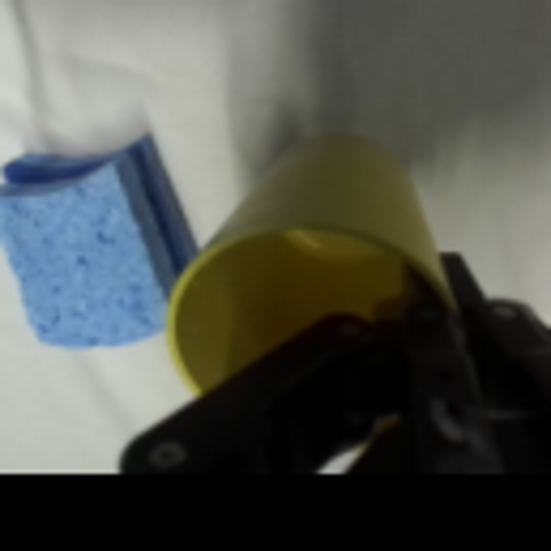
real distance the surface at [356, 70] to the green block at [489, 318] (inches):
Not in view.
depth of the blue sponge at [83, 245] (inches):
8.2
camera depth of the yellow cup at [305, 271] (inches):
8.0
